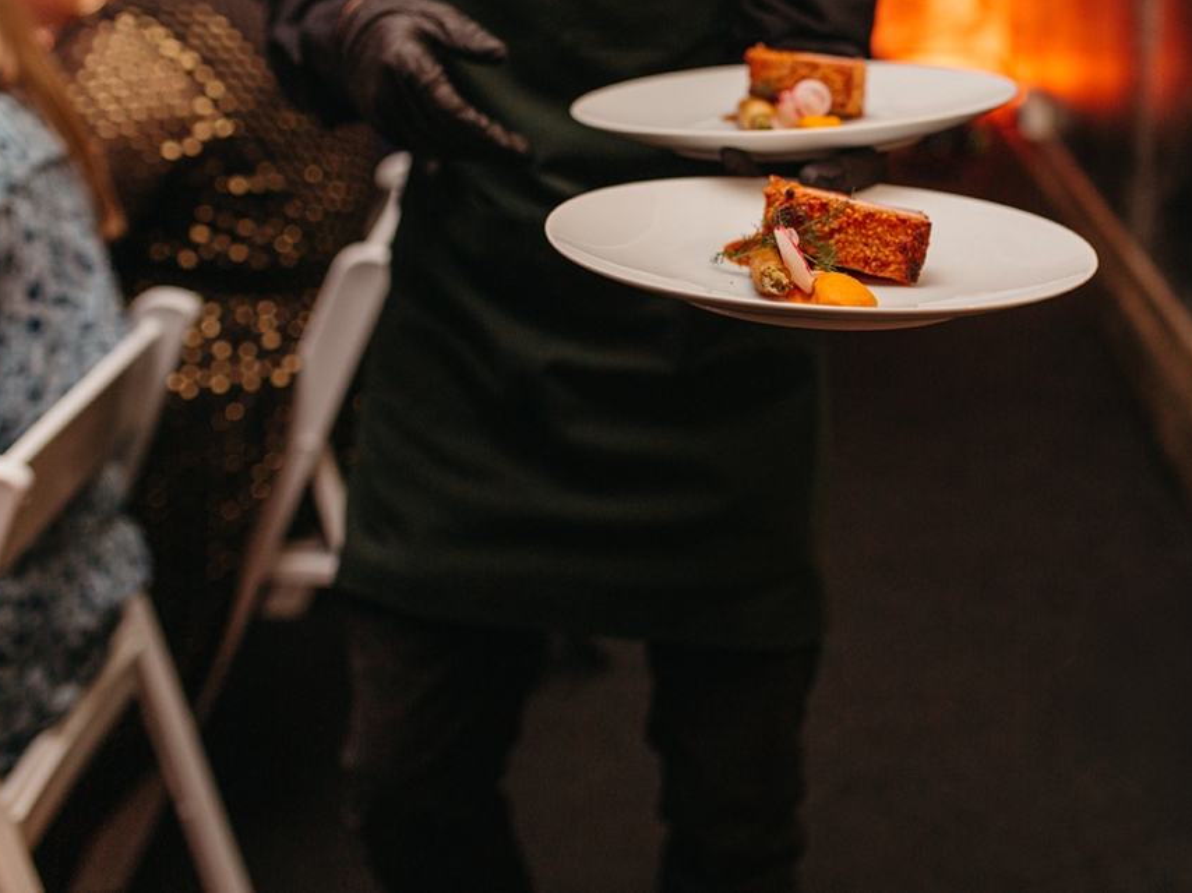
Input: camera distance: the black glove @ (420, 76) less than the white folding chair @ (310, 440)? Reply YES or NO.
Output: YES
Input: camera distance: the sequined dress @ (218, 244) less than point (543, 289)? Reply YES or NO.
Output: NO
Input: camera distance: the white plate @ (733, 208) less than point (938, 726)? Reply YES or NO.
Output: YES
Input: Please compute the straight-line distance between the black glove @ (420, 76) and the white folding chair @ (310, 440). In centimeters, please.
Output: 70.3 cm
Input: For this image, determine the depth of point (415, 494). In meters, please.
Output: 1.453 m
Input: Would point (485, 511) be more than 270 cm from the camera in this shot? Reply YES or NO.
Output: NO
